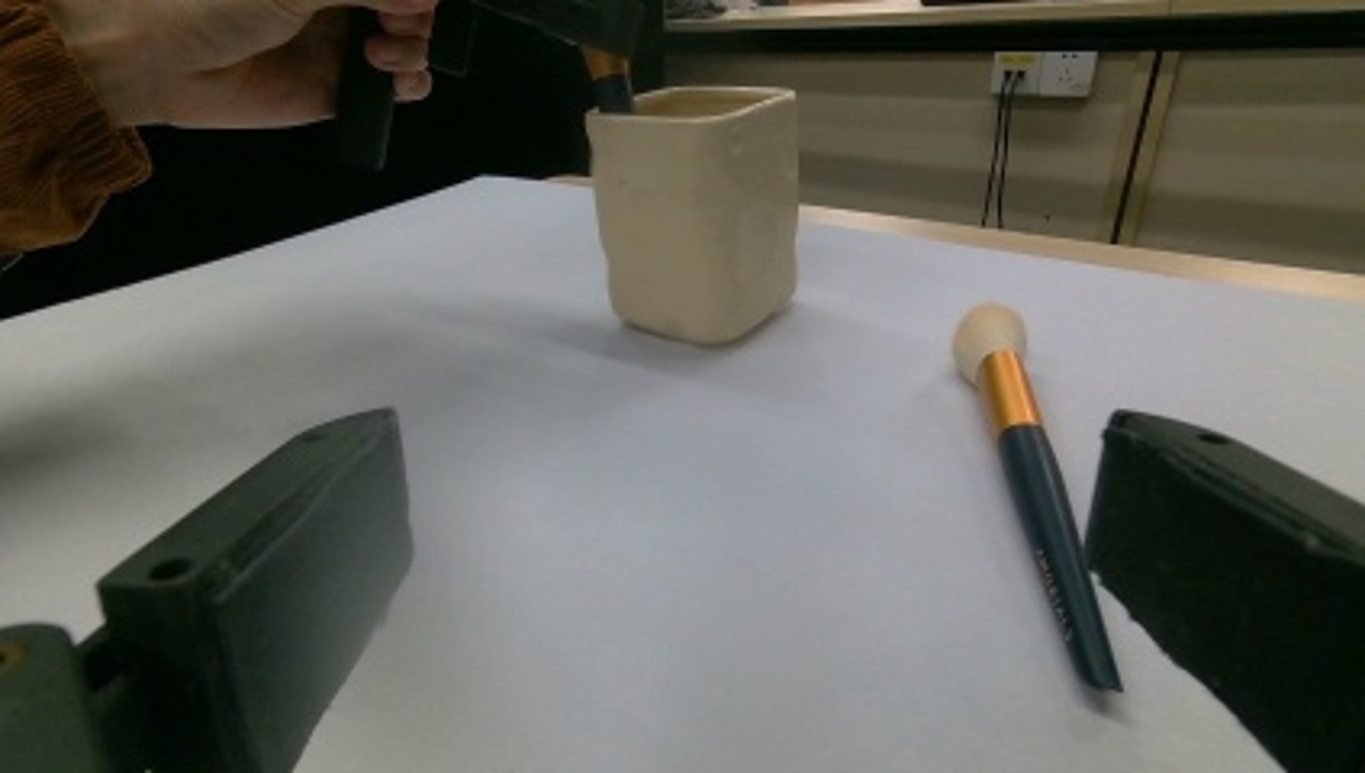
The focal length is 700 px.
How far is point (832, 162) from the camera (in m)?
1.58
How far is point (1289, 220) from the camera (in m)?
1.19
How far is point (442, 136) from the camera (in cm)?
106.9
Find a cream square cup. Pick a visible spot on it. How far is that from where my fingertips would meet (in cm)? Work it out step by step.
Where the fingertips would meet: pixel (736, 426), depth ~ 11.2 cm
Cream square cup: pixel (693, 156), depth ~ 29.2 cm
Ahead = object depth - fingertip depth = 29.2 - 11.2 = 18.0 cm
Right of the fingertips ~ -0.4 cm
Down from the fingertips ~ -10.2 cm
Total distance = sqrt(ahead**2 + right**2 + down**2) = sqrt(18.0**2 + (-0.4)**2 + (-10.2)**2) = 20.7 cm
